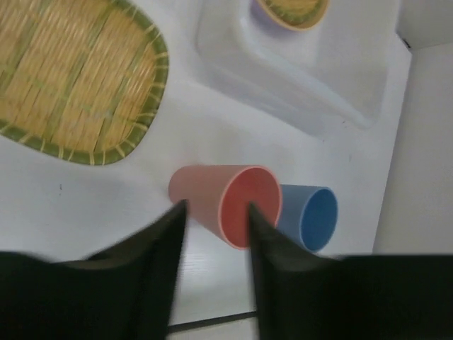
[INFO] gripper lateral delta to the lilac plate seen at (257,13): Right by 4.8 cm
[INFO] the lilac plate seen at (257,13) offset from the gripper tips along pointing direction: 35.9 cm
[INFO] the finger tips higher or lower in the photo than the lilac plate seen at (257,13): Lower
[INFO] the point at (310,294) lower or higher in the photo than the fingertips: Lower
